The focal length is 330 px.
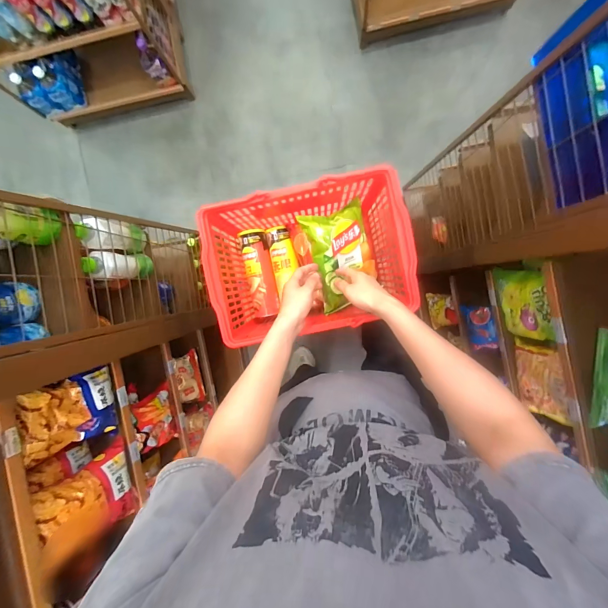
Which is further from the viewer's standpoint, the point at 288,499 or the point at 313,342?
the point at 313,342

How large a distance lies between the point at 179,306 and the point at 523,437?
2.993 feet

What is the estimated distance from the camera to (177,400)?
96.0 centimetres

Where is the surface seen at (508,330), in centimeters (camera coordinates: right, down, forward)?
(52.4, 6.8, 83.9)

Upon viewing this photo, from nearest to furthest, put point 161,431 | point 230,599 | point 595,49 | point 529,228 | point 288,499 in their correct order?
1. point 230,599
2. point 288,499
3. point 595,49
4. point 529,228
5. point 161,431

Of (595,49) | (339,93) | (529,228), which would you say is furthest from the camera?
(339,93)

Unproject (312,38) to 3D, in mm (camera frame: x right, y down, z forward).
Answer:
(38, -1254, 1541)

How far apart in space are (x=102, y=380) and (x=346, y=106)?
137.2 centimetres

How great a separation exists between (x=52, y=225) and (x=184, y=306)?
0.508m

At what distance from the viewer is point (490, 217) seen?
71.3cm

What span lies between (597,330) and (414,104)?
1.265 metres

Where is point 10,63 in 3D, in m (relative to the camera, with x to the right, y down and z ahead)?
(-1.187, -0.970, 1.319)

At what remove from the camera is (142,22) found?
1.178m

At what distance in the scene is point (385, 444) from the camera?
1.255 ft

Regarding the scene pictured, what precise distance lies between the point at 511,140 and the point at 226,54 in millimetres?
1549

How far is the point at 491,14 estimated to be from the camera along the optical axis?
1538mm

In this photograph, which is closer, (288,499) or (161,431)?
(288,499)

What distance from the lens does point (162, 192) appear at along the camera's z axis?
161.7 centimetres

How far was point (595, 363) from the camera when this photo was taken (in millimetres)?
603

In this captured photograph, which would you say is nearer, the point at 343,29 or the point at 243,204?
the point at 243,204

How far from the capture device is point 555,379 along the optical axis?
2.391ft

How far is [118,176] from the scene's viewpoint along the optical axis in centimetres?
164.0

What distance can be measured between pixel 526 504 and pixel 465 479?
0.166 ft
